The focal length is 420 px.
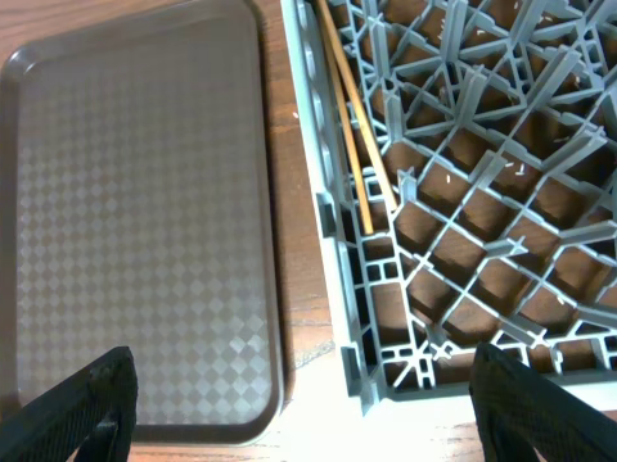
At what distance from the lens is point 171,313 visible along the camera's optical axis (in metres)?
0.384

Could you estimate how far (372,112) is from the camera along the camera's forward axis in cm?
34.2

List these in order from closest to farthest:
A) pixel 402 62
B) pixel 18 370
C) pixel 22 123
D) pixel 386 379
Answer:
1. pixel 386 379
2. pixel 402 62
3. pixel 18 370
4. pixel 22 123

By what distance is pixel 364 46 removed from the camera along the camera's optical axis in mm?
353

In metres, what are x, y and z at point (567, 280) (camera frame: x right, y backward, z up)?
(0.192, -0.307, -0.037)

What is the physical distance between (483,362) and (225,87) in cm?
36.3

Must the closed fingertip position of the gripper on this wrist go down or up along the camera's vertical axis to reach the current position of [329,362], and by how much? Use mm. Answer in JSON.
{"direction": "down", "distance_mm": 75}

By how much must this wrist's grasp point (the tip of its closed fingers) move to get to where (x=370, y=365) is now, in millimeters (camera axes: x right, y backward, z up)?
(48, -222, -68)

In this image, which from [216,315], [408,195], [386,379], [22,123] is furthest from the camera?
[22,123]

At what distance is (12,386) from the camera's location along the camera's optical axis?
417 millimetres

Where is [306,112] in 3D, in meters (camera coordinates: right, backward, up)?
(-0.001, -0.268, 0.076)

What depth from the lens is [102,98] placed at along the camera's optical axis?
428 mm

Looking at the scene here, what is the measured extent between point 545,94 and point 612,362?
19.3 cm

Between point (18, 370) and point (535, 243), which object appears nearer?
point (535, 243)

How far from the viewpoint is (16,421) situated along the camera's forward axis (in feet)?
0.213

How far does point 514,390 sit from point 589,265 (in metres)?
0.275

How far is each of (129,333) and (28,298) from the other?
0.125 metres

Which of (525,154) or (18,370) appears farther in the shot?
(18,370)

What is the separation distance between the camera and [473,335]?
12.58 inches

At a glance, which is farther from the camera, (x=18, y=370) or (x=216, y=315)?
(x=18, y=370)

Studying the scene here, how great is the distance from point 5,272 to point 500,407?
1.623 feet

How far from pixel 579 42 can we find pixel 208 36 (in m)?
0.318

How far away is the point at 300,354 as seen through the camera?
0.354 meters

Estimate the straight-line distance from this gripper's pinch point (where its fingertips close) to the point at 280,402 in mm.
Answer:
271

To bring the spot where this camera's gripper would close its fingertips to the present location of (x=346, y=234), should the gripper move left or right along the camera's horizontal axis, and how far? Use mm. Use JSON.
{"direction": "right", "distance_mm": 30}

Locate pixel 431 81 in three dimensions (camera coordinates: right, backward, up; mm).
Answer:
(97, -327, 118)

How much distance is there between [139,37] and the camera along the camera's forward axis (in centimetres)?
42.4
